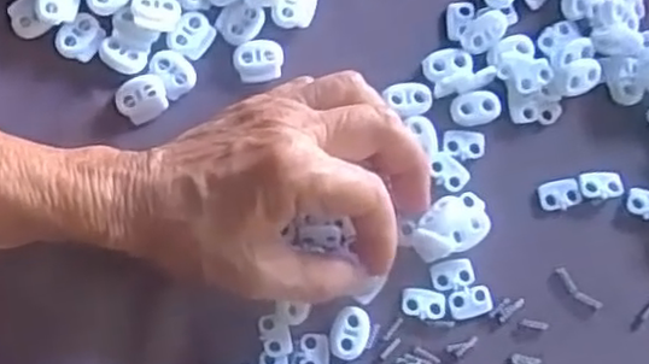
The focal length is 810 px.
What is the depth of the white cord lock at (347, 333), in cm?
34.7
